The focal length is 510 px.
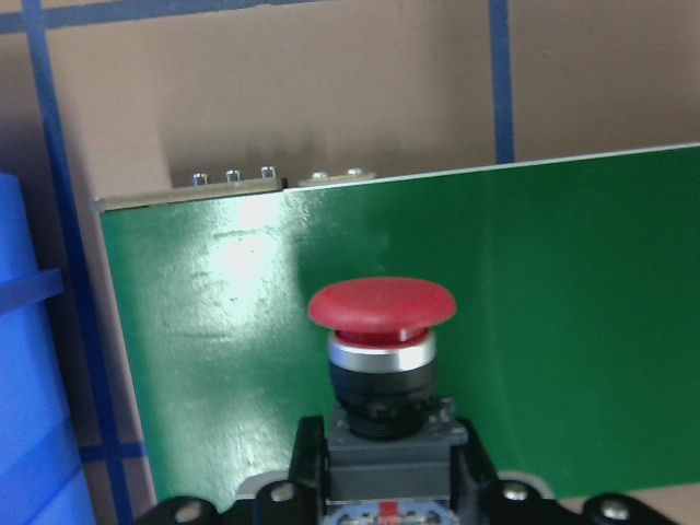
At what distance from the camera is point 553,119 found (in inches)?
10.19

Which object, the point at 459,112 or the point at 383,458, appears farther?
the point at 459,112

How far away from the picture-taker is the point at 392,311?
0.449ft

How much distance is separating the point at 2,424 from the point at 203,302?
120mm

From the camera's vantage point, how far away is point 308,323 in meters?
0.21

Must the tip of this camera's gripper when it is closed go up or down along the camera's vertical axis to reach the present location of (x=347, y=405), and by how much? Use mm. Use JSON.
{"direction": "up", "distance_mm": 19}

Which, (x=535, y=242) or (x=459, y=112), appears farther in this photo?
(x=459, y=112)

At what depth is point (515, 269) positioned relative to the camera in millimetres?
204

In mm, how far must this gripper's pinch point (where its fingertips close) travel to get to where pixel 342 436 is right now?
29

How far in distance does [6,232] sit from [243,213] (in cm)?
13.9

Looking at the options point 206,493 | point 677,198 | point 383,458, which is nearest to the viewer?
point 383,458

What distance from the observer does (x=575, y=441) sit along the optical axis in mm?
218

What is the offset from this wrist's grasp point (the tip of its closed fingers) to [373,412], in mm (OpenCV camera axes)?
(-7, -18, -25)

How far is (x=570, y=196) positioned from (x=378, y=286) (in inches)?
3.72

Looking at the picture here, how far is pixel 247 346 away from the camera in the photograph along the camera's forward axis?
0.687ft

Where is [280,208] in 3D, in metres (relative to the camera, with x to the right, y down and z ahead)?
(-0.028, -0.022, 0.199)

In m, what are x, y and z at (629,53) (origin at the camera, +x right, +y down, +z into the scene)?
(0.139, -0.106, 0.253)

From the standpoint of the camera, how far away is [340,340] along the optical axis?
0.14 metres

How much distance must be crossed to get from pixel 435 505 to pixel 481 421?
0.09 meters

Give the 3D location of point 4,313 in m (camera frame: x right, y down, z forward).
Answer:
(-0.157, 0.022, 0.228)

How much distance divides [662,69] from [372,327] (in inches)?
8.85

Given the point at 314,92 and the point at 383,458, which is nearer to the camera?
the point at 383,458

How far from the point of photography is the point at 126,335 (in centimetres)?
20.8

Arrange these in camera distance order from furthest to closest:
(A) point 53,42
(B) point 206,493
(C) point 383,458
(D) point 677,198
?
(A) point 53,42, (B) point 206,493, (D) point 677,198, (C) point 383,458

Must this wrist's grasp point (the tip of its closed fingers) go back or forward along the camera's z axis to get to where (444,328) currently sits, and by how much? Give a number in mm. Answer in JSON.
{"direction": "forward", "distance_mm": 49}

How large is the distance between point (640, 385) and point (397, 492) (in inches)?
5.35

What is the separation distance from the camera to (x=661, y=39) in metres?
0.25
